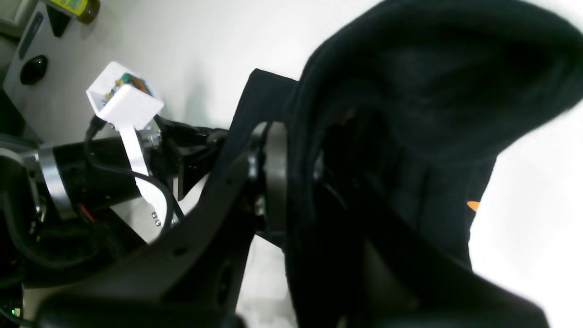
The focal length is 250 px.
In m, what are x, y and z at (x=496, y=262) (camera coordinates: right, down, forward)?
(0.166, 0.079, 0.201)

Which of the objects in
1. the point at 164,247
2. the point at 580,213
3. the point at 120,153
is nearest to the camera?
the point at 164,247

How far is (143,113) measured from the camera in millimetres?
245

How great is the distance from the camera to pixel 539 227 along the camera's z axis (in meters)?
0.194

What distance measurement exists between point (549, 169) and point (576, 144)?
27mm

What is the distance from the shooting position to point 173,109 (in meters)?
0.391

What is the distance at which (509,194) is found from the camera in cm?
20.3

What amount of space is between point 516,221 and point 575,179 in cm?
5.2

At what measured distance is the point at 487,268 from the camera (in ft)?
0.663

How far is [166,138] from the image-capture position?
27.1cm

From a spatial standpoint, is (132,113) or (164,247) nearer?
(164,247)

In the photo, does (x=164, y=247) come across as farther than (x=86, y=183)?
No

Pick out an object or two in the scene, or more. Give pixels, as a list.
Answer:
- black T-shirt [410, 104]

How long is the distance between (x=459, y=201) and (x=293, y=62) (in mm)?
236

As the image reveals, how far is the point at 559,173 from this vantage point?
19.3cm

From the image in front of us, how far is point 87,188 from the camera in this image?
0.245m

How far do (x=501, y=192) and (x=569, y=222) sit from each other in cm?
4.8

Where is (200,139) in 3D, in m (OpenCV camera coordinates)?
(-0.112, -0.031, 0.305)
